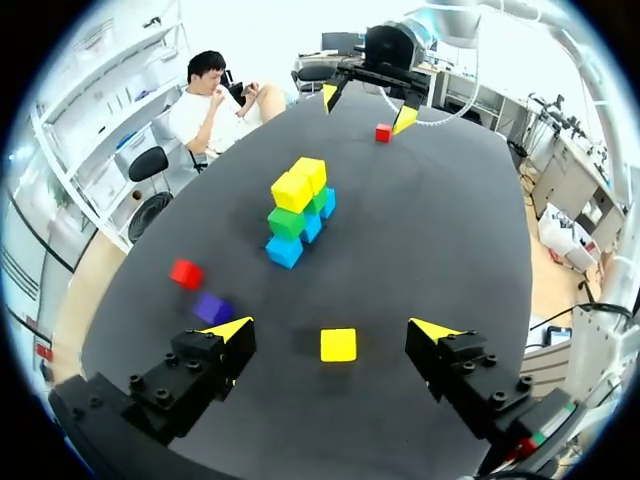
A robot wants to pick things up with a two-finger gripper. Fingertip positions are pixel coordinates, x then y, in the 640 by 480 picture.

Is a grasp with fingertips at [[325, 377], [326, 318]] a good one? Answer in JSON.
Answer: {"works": true}

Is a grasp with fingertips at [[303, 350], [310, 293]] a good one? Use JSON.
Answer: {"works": false, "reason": "misses"}

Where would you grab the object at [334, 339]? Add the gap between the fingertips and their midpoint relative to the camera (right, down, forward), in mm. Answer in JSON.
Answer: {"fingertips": [[314, 347], [365, 345]], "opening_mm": 53, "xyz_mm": [10, 104, 197]}

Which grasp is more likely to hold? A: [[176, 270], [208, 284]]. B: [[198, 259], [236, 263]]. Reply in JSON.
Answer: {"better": "A", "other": "misses"}

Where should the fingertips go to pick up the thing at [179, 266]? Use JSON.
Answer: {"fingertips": [[181, 299], [200, 259]]}

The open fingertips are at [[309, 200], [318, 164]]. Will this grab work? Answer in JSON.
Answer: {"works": false, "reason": "finger_hits_object"}

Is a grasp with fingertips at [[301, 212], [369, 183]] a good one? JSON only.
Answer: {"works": false, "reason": "finger_hits_object"}

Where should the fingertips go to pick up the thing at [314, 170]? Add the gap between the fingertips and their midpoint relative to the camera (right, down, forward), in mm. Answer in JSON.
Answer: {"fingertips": [[265, 216], [333, 184]], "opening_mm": 90, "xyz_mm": [-34, -52, 238]}

